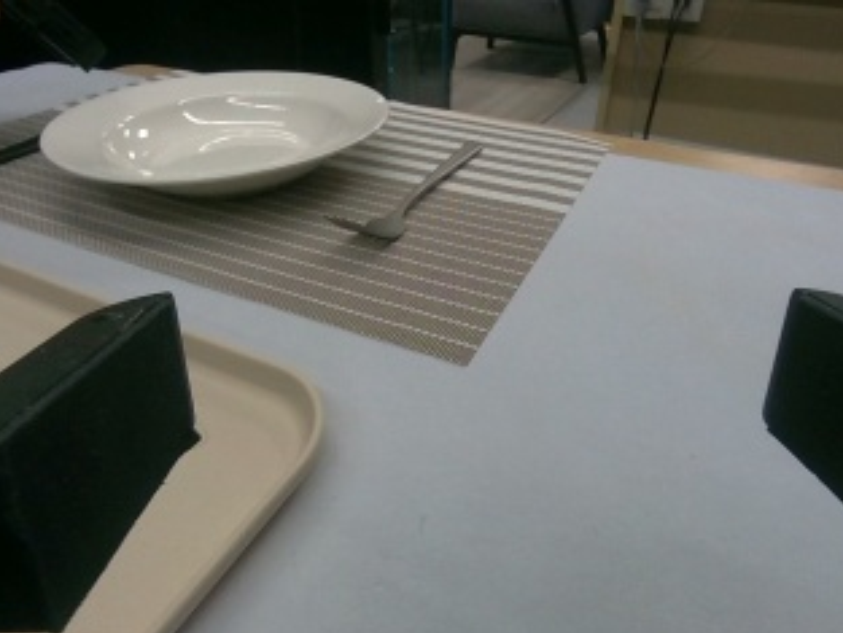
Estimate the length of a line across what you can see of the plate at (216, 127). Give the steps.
Actual size ≈ 19.9 cm
Edge pixels: (38, 142), (380, 126)
Size in pixels = √((380 - 38)² + (142 - 126)²) = 342 px
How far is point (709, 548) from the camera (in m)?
0.171
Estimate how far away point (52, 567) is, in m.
0.058
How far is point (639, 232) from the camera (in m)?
0.327
